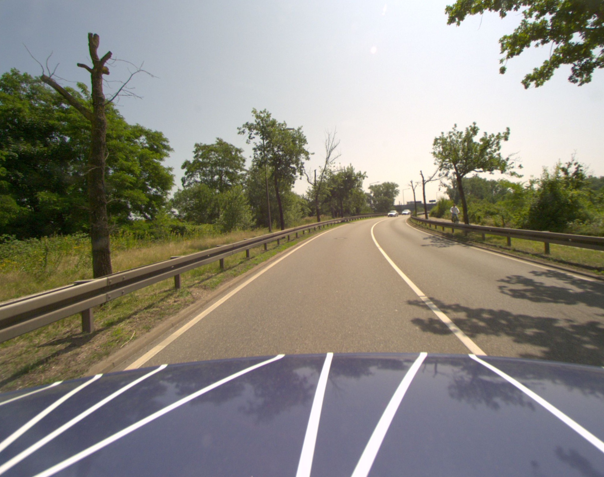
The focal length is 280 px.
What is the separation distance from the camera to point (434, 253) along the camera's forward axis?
33.4 feet

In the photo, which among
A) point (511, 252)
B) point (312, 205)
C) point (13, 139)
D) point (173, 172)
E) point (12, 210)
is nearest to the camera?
point (511, 252)

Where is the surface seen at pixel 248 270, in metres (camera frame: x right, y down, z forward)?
(-1.47, 0.88, 8.15)

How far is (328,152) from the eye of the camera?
27.7 meters

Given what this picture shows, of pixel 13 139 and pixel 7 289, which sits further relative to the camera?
pixel 13 139

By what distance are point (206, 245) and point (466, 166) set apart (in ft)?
47.9

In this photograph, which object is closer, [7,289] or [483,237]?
[7,289]

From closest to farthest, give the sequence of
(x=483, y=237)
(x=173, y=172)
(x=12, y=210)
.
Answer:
(x=483, y=237) → (x=12, y=210) → (x=173, y=172)

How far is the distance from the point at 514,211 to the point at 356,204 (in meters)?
38.5

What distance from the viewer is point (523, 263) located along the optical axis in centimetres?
752

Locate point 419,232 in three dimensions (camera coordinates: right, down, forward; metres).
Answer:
(8.68, -0.45, 19.50)

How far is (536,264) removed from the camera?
713 centimetres

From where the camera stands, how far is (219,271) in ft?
25.8

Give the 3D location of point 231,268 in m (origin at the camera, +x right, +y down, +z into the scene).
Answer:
(-2.08, 0.89, 8.76)

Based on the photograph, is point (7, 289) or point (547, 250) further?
point (547, 250)

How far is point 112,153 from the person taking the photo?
61.1 feet

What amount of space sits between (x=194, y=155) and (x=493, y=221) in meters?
39.3

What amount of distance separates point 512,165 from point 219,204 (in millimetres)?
28274

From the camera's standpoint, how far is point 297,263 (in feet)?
31.5

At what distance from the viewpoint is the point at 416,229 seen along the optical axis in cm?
2192

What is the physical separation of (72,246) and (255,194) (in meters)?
16.3

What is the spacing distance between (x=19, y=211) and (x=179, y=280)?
633 inches

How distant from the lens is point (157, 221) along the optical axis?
73.4 ft
